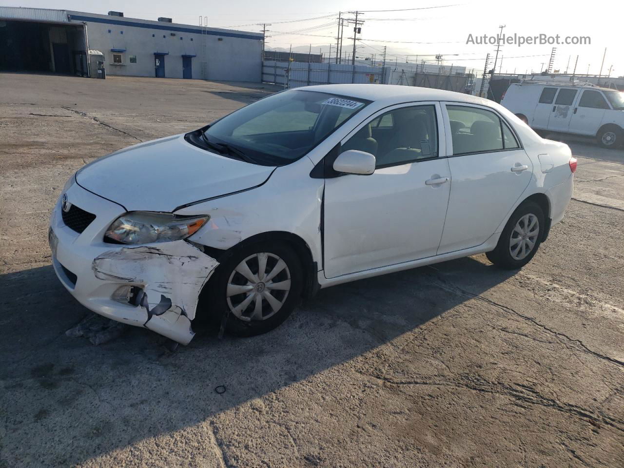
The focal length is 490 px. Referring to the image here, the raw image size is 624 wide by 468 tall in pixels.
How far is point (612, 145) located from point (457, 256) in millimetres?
14166

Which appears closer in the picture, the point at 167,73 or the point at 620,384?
the point at 620,384

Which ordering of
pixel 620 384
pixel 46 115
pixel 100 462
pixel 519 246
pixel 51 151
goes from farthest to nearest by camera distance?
1. pixel 46 115
2. pixel 51 151
3. pixel 519 246
4. pixel 620 384
5. pixel 100 462

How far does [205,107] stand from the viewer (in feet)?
65.5

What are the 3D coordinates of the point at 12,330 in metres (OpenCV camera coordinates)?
(-2.01, 0.65, 3.29)

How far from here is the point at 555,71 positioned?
3844 centimetres

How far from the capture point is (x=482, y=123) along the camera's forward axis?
4621 mm

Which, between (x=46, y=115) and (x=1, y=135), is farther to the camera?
(x=46, y=115)

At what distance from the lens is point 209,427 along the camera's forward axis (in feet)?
8.62

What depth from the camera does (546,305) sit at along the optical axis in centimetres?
439

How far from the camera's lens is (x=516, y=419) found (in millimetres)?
2900

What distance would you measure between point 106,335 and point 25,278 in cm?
126

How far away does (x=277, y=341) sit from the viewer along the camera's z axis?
137 inches

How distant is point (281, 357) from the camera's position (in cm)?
331

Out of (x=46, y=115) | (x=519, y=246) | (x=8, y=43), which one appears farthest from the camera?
(x=8, y=43)

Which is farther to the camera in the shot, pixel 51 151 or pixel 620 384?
pixel 51 151

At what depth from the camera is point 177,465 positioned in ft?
7.77

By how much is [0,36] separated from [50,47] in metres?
3.98

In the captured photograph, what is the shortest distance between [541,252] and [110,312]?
4790 millimetres

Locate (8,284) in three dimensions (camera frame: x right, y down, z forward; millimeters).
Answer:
(-2409, 404, 3891)

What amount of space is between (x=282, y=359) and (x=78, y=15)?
46969 mm

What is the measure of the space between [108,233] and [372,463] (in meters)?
2.00

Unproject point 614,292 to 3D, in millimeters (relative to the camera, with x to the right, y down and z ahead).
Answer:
(2932, 566, 4766)
